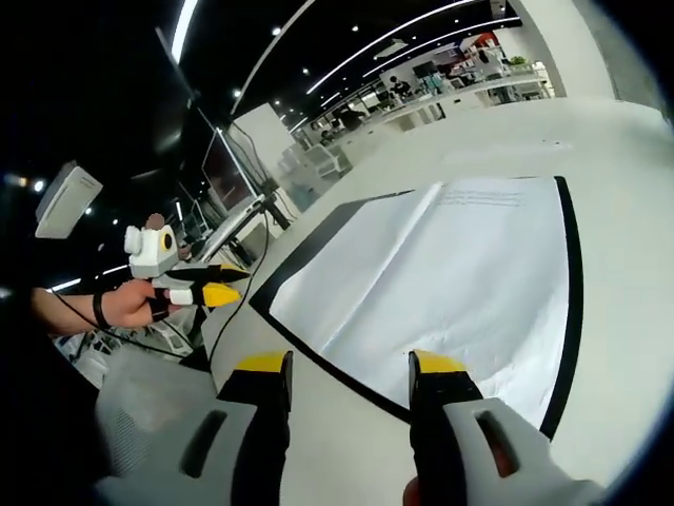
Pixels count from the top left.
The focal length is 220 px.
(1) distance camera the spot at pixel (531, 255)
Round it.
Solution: Roughly 6 in.
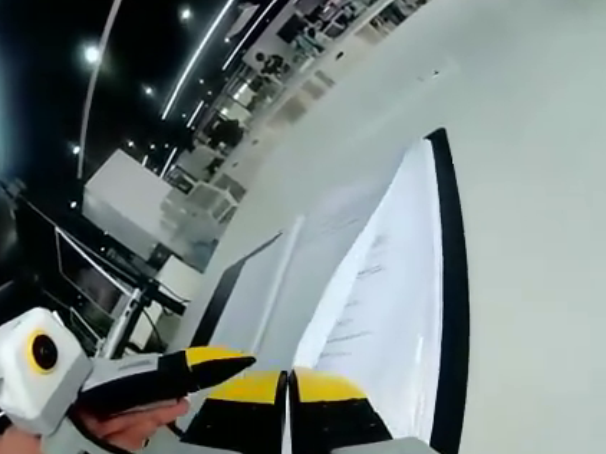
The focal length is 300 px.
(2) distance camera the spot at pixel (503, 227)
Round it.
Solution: Roughly 6 in.
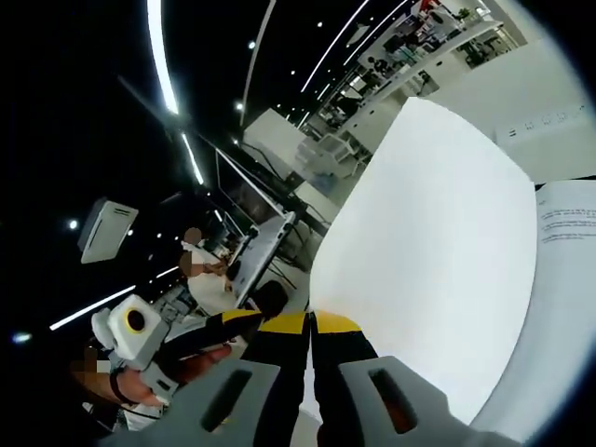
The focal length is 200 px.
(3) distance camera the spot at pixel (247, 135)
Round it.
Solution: Roughly 162 in.
